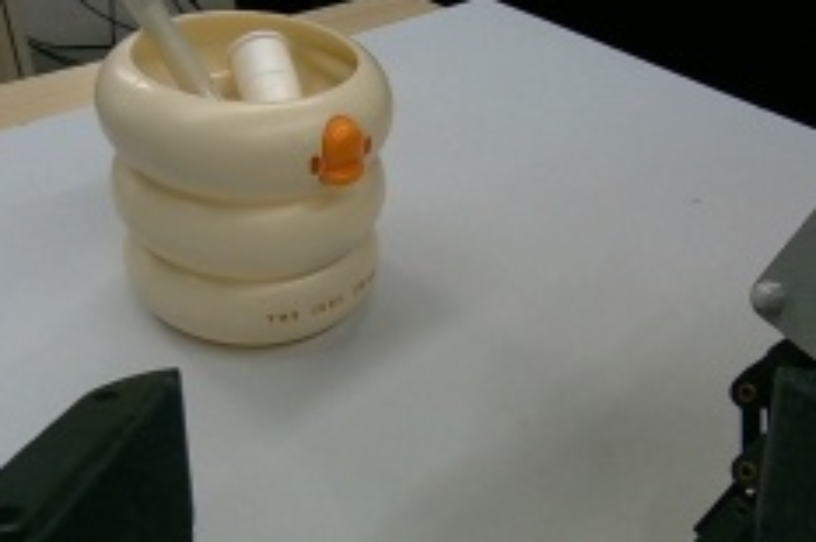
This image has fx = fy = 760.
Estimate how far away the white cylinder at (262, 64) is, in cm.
29.1
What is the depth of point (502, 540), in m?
0.246
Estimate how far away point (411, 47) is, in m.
0.542
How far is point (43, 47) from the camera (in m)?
1.889
